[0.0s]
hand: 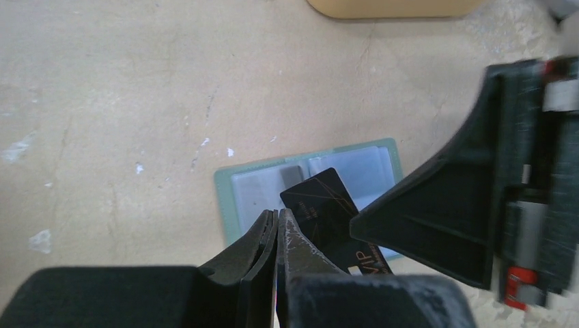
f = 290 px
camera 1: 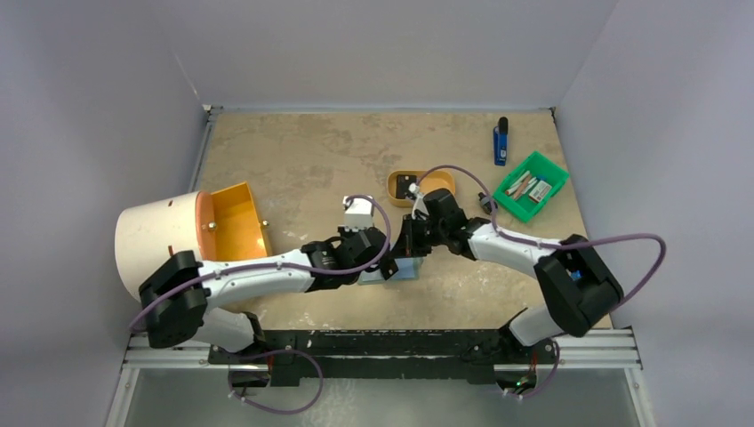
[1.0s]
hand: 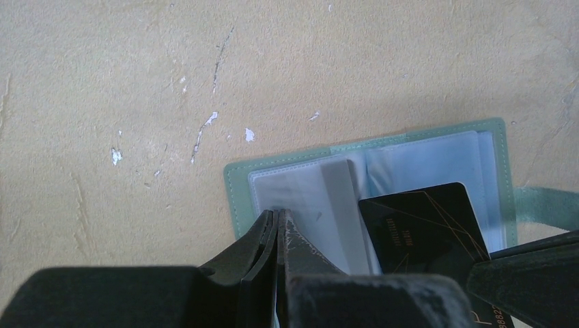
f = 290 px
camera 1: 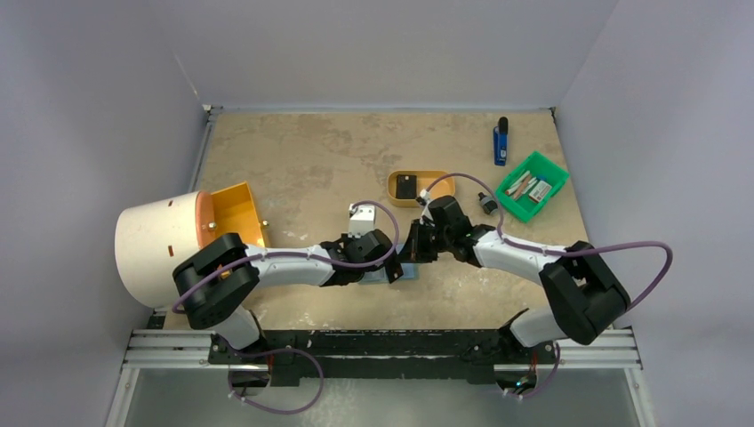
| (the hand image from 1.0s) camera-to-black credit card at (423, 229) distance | 13.7cm. |
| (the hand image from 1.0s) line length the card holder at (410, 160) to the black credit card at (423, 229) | 4.0cm. |
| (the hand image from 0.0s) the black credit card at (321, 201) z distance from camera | 23.3cm. |
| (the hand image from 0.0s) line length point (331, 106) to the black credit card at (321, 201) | 8.4cm. |
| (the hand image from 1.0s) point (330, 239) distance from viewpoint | 15.8cm. |
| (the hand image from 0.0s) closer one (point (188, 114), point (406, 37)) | Point (188, 114). |
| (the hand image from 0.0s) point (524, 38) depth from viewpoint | 29.8cm. |
